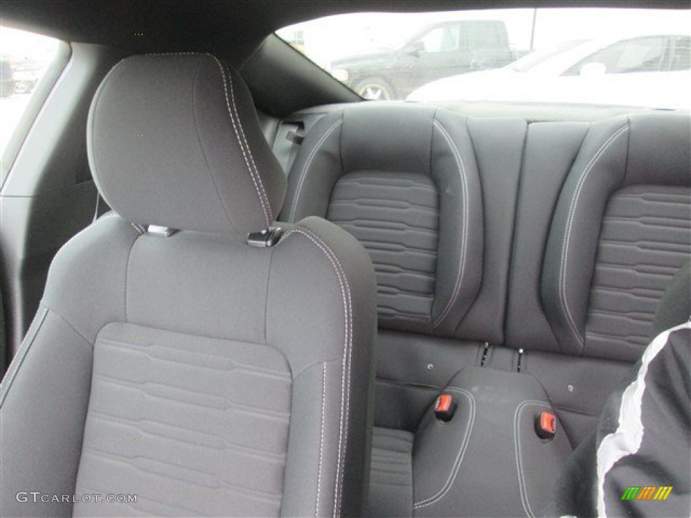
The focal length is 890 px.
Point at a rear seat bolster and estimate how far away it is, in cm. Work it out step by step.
Pixel: (586, 224)
Opposite edges: (561, 350), (609, 120)
Apparent span = √((609 - 561)² + (350 - 120)²) = 235 px
Real span ≈ 46.1 cm
Distance = focal length × real span / apparent span = 890 × 46.1 / 235 = 174.6 cm
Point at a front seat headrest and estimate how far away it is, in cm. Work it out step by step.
Pixel: (182, 147)
Opposite edges: (102, 82), (272, 220)
Apparent span = √((272 - 102)² + (220 - 82)²) = 219 px
Real span ≈ 32.2 cm
Distance = focal length × real span / apparent span = 890 × 32.2 / 219 = 130.9 cm
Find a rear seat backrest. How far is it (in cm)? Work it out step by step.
Pixel: (420, 208)
Opposite edges: (343, 108), (502, 340)
Apparent span = √((502 - 343)² + (340 - 108)²) = 281 px
Real span ≈ 59.2 cm
Distance = focal length × real span / apparent span = 890 × 59.2 / 281 = 187.5 cm
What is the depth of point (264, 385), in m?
1.339
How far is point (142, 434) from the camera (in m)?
1.385
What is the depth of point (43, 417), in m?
1.369
